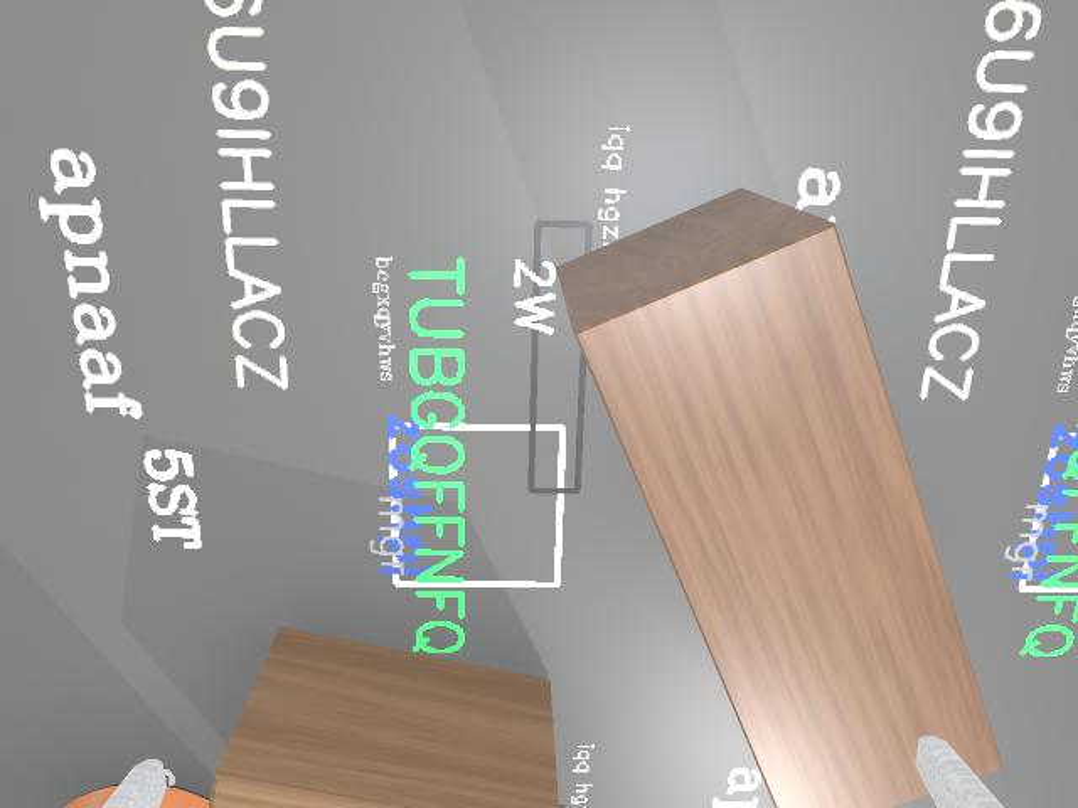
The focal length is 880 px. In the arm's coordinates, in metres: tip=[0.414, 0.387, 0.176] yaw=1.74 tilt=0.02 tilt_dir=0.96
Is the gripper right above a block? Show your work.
Block: at (782, 495)
Spot straight below the gripper: (526, 422)
Error right in the picture ≈ 0.050 m
Error up in the picture ≈ 0.009 m, after correcting for the viewing angle (in raw pixels, the point is below the landing spot)
Picture right, in the arm's axes = (cos(yaw), sin(yaw)) = (cos(1.74), sin(1.74)) = (-0.168, 0.986)
Picture up, in the arm's axes = (-sin(yaw), cos(yaw)) = (-0.986, -0.168)
Move = error right · picture right + error up · picture up = 0.050 · (-0.168, 0.986) + 0.009 · (-0.986, -0.168) = (-0.017, 0.048) m
Goal = tip + move = (0.414, 0.387) + (-0.017, 0.048) = (0.397, 0.435) m
Length of the move = √((-0.017)² + 0.048²) = 0.051 m
Lined up (within 0.02 m)? 0.051 ≥ 0.02, so no
